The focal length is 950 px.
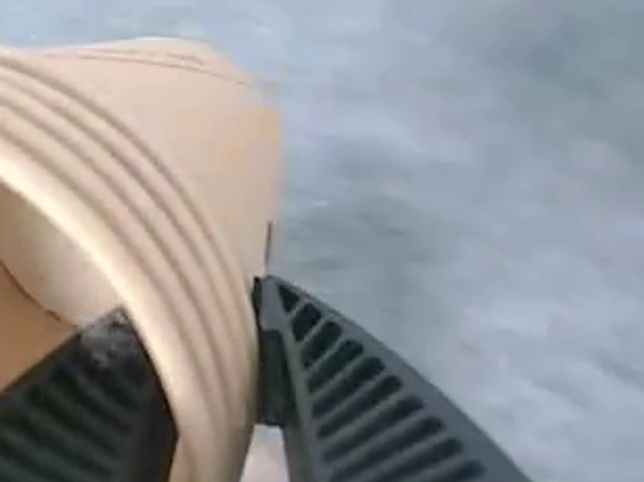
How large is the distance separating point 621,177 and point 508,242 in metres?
0.047

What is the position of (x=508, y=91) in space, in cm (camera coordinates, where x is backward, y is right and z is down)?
(-36.4, 7.1, -5.7)

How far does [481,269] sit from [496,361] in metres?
0.033

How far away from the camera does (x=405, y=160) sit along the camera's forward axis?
0.370 m

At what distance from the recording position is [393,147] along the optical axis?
37.2cm

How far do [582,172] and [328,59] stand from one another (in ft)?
0.356

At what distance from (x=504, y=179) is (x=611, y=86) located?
5.2 cm

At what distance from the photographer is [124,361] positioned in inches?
4.41

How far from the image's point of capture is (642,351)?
0.344 m

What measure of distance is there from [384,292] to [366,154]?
0.054 meters

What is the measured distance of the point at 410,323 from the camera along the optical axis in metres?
0.362

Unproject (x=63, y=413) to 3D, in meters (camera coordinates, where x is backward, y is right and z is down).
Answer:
(-0.102, -0.027, 0.018)

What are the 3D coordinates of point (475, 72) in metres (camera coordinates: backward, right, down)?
(-0.369, 0.060, -0.065)

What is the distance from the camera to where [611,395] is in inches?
13.55

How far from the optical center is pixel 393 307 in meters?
0.364

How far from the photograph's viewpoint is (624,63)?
13.96 inches

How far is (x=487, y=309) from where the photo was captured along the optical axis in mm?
357
